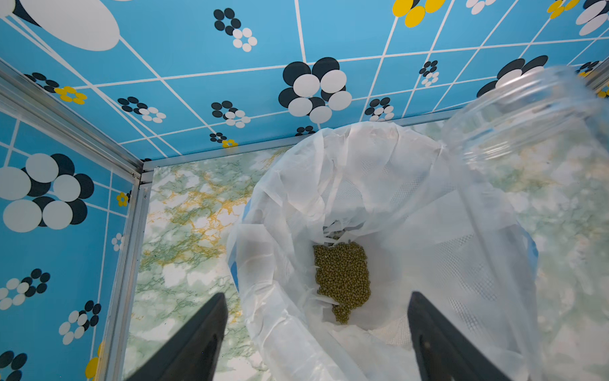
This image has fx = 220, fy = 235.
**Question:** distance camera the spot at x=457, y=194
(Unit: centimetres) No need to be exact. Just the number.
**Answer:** 23

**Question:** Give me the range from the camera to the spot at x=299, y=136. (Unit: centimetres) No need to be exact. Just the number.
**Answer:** 58

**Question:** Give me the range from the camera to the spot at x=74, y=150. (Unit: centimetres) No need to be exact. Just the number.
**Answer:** 44

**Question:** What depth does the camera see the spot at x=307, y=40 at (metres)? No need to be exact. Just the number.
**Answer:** 0.37

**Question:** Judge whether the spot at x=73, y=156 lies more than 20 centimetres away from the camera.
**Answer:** Yes

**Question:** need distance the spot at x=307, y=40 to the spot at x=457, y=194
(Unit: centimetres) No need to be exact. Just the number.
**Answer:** 32

